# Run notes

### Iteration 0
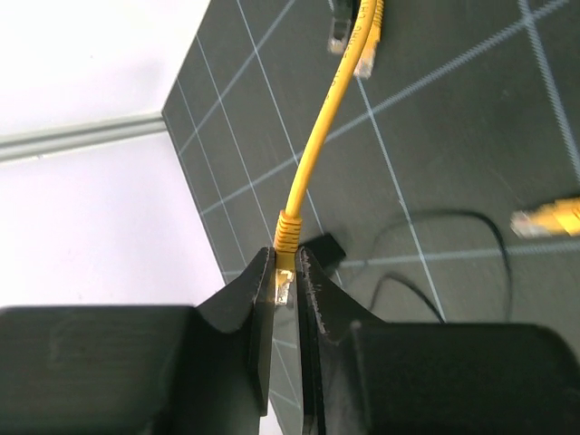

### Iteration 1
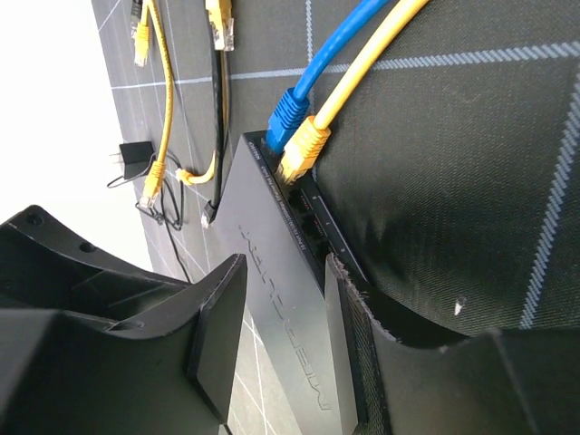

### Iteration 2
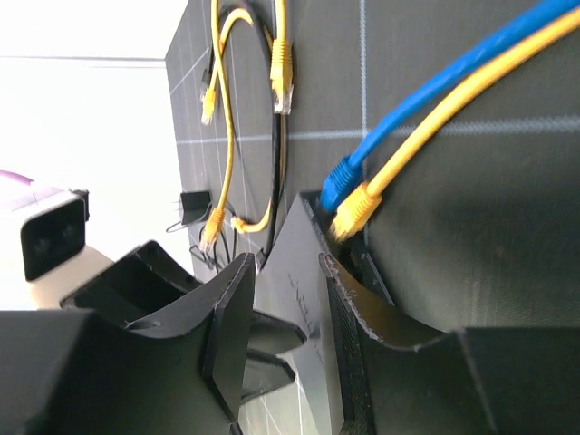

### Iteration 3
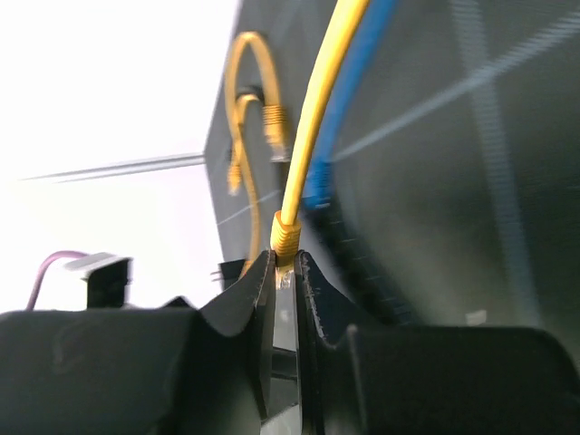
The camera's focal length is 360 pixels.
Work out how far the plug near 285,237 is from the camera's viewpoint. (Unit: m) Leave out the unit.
0.129

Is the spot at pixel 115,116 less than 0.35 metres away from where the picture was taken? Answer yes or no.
no

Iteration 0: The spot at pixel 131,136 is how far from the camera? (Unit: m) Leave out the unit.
0.616

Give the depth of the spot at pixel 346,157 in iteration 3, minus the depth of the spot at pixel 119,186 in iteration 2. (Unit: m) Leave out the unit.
-0.651

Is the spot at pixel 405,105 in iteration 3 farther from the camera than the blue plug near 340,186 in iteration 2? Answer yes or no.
no

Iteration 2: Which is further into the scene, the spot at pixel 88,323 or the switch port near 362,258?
switch port near 362,258

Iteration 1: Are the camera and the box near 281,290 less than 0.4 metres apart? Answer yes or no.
yes

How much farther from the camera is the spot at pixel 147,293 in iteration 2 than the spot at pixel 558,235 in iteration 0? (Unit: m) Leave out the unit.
0.050

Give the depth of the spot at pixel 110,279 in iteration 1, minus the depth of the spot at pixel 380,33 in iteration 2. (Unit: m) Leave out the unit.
0.046

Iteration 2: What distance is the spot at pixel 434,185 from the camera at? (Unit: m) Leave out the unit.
0.137

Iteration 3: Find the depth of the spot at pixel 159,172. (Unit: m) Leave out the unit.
0.935

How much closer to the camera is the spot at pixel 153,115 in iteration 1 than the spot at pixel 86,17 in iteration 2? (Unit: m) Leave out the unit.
0.109

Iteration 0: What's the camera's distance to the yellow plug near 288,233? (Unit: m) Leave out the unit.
0.138

